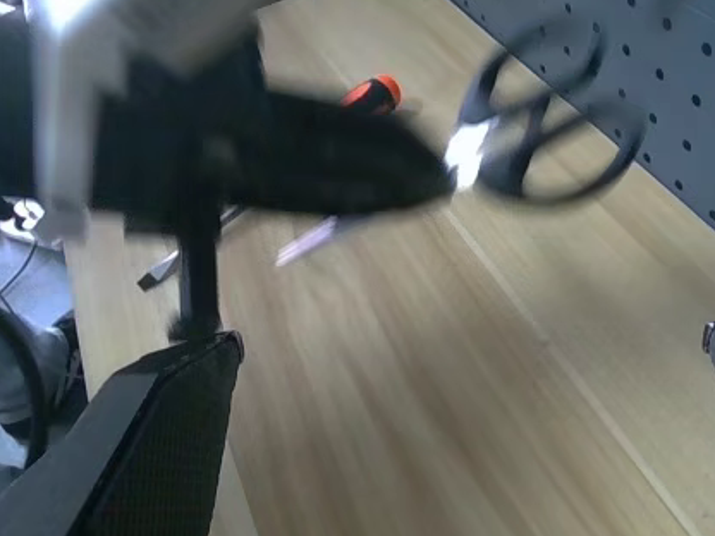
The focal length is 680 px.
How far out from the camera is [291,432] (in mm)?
286

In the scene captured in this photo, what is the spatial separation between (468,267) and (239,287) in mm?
116

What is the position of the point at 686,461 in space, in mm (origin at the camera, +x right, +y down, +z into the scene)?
(120, 71, 237)

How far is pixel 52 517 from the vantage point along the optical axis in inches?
2.47

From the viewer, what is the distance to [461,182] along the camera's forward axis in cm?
22.0

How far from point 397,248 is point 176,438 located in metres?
0.265

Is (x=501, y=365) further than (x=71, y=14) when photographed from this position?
Yes

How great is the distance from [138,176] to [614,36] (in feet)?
0.802

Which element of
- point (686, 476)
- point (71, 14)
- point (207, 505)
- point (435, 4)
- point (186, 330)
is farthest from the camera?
point (435, 4)

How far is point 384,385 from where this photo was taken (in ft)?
0.950

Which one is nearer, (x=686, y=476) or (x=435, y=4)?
(x=686, y=476)

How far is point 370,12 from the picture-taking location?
0.504m

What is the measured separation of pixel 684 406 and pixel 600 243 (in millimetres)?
89

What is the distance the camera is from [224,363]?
0.332ft

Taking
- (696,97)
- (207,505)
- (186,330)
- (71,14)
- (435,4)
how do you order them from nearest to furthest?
(207,505) < (71,14) < (186,330) < (696,97) < (435,4)

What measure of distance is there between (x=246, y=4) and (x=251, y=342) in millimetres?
209

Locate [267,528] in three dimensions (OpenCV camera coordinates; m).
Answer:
(-0.034, 0.100, 0.260)

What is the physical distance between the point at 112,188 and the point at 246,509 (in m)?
0.155

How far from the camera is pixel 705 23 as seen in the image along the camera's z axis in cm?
25.4

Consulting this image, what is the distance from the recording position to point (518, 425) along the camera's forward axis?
0.861 feet

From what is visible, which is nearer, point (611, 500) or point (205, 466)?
point (205, 466)

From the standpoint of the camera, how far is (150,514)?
74 mm

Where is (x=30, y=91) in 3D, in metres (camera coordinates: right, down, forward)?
(-0.073, -0.040, 0.160)
